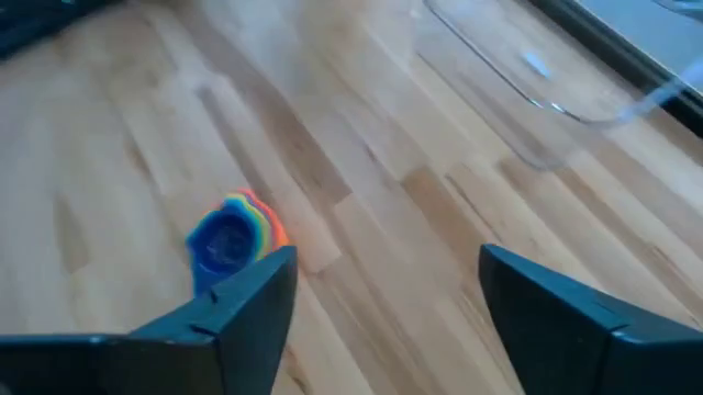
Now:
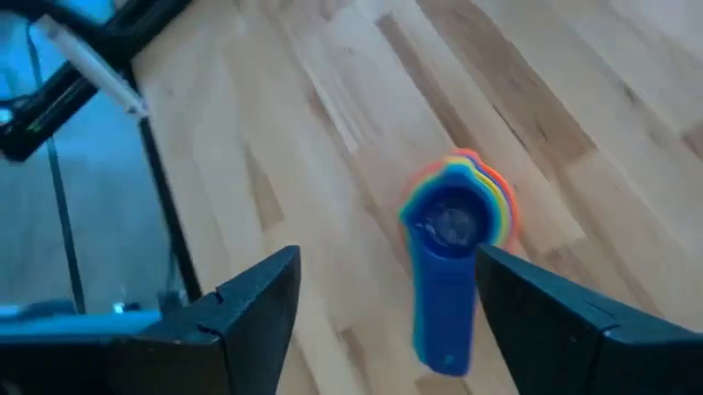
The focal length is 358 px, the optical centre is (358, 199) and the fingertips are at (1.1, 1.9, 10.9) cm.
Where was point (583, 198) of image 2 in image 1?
[342, 228]
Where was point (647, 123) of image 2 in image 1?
[381, 174]
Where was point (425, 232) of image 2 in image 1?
[208, 253]
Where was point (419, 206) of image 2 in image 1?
[202, 233]
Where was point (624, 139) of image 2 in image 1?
[368, 185]
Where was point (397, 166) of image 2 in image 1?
[203, 207]
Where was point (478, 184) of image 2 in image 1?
[246, 213]
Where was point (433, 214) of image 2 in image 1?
[216, 239]
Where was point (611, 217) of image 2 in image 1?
[360, 241]
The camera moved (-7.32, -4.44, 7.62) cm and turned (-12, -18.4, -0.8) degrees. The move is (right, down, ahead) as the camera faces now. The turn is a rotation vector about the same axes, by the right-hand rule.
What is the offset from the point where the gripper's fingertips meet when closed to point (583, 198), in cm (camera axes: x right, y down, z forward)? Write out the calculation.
In image 1: (342, 228)
Lens distortion: small
Corrected for the turn = (342, 228) rotated by (12, 18.4, 0.8) degrees = (460, 152)
Parallax in x = 460 - 583 = -123 px
Pixels from centre = 460 - 358 = 102 px
Depth = (focal length * move right - pixels from centre * move ahead) / parallax = (358 * (-7.32) - 102 * 7.62) / (-123) = (-2620.56 - 777.24) / (-123) = -3397.8 / (-123) = 27.6 cm
Right of the camera: about 17.5 cm
Down from the camera: about -0.1 cm
Offset = (right, down, depth) - fingertips = (17.5, -0.1, 27.6) - (1.1, 1.9, 10.9) = (16.4, -2.0, 16.7) cm
Between the fingers? no
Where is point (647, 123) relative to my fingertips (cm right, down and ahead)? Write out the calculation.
In image 1: (381, 174)
Lens distortion: small
Corrected for the turn = (381, 174) rotated by (12, 18.4, 0.8) degrees = (508, 92)
Parallax in x = 508 - 647 = -139 px
Pixels from centre = 508 - 358 = 150 px
Depth = (focal length * move right - pixels from centre * move ahead) / parallax = (358 * (-7.32) - 150 * 7.62) / (-139) = (-2620.56 - 1143) / (-139) = -3763.56 / (-139) = 27.1 cm
Right of the camera: about 22.2 cm
Down from the camera: about -5.8 cm
Offset = (right, down, depth) - fingertips = (22.2, -5.8, 27.1) - (1.1, 1.9, 10.9) = (21.1, -7.7, 16.2) cm
Between the fingers? no
